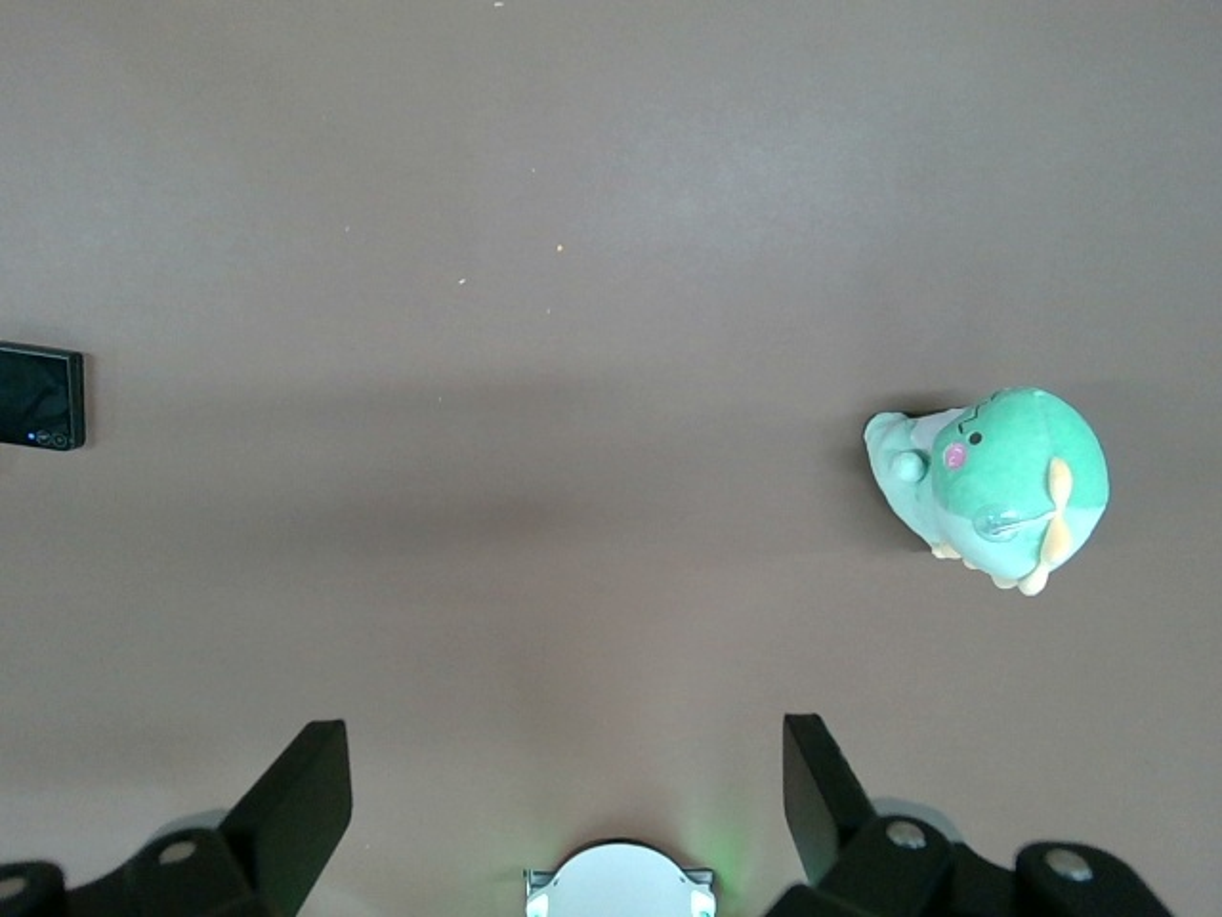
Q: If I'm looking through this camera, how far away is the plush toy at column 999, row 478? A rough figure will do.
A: approximately 45 cm
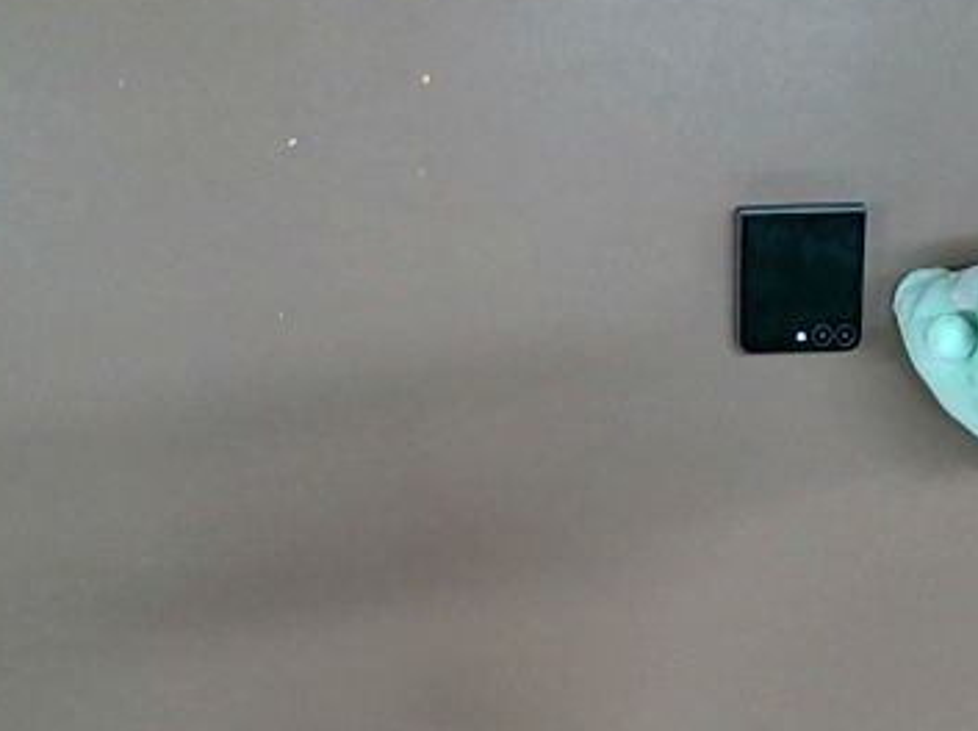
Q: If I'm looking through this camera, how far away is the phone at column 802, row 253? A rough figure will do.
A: approximately 60 cm
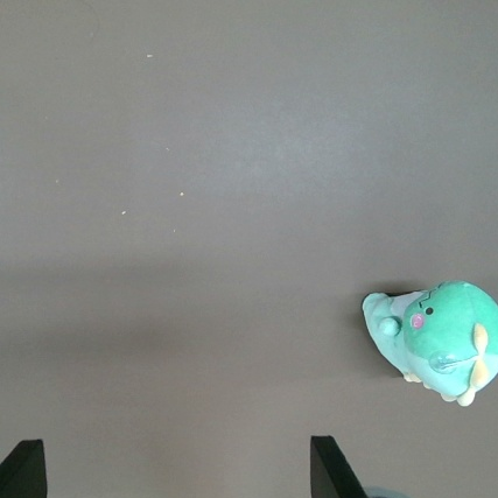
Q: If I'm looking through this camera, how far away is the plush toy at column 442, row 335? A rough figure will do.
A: approximately 46 cm
